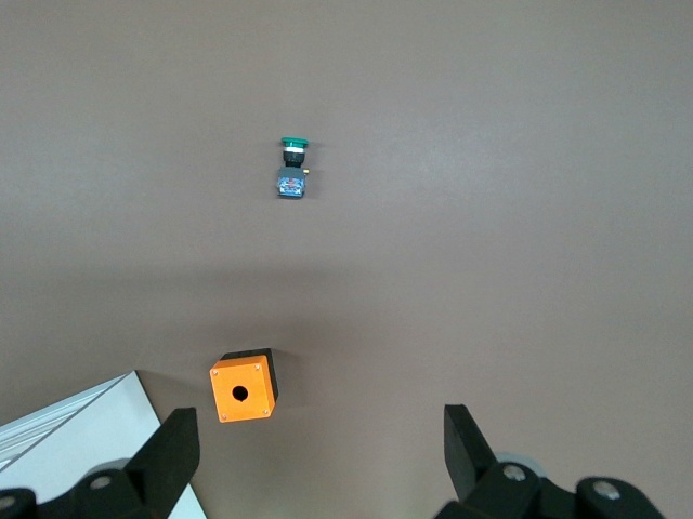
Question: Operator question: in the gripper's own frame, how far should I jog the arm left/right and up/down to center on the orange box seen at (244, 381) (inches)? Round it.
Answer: left: 5 / down: 6

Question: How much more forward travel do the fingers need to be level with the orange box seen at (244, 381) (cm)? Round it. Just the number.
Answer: 39

